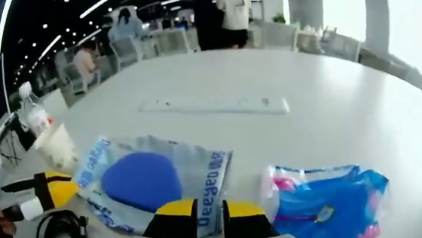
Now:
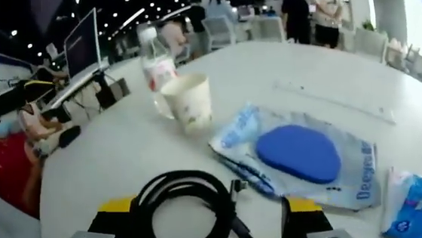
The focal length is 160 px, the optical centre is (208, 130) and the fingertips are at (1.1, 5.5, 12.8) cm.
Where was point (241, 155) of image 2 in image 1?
[90, 192]
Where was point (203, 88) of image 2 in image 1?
[59, 135]
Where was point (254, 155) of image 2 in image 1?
[100, 190]
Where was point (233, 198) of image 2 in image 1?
[81, 232]
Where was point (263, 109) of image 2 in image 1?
[113, 142]
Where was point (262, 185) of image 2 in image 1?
[103, 218]
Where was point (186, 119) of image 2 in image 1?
[54, 165]
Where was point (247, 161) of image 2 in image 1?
[93, 197]
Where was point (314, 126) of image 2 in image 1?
[158, 148]
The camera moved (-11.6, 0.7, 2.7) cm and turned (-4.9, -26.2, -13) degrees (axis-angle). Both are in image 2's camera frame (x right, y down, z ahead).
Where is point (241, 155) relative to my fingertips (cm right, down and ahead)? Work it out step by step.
Same point in image 1: (90, 192)
Lens distortion: too large to triangulate
Depth ≈ 18.2 cm
Right of the camera = (x − centre x) × depth / focal length = (241 − 208) × 18.2 / 160 = 3.8 cm
Down from the camera = (y − centre y) × depth / focal length = (155 − 130) × 18.2 / 160 = 2.8 cm
Offset = (right, down, depth) − fingertips = (3.8, 2.8, 18.2) − (1.1, 5.5, 12.8) = (2.7, -2.7, 5.4) cm
Would the fingertips close on that exact spot? no
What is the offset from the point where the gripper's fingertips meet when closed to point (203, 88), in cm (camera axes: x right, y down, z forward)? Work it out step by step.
Same point in image 1: (59, 135)
Lens distortion: too large to triangulate
Depth ≈ 20.0 cm
Right of the camera ≈ -0.7 cm
Down from the camera ≈ -5.4 cm
Offset = (right, down, depth) − fingertips = (-0.7, -5.4, 20.0) − (1.1, 5.5, 12.8) = (-1.8, -10.9, 7.2) cm
Would the fingertips close on that exact spot? no
